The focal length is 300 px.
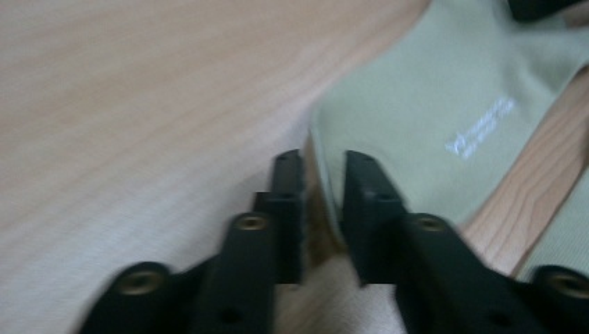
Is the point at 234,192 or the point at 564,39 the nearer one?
the point at 234,192

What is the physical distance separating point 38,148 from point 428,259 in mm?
140

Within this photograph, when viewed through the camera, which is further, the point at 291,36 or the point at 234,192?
the point at 291,36

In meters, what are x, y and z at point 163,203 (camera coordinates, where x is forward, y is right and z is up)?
(0.110, -0.048, -0.014)

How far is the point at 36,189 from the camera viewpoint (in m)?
0.109

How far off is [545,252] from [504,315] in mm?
88

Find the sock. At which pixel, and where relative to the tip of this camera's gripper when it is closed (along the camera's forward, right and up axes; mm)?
(417, 131), offset (3, 37, 20)

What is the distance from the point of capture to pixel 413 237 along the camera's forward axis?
6.5cm

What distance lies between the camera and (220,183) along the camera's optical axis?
0.115 metres

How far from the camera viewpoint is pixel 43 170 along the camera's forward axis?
0.368 feet

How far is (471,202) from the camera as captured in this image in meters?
0.105

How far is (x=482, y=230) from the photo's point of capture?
115 mm

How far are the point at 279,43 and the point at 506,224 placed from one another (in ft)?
0.420

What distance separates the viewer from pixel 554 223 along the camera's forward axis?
11.8 centimetres

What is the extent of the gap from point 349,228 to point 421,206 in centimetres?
3.0

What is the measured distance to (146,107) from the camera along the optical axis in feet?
0.419

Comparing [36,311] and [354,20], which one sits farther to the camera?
[354,20]

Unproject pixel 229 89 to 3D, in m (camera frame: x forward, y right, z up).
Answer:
(0.135, -0.028, 0.035)
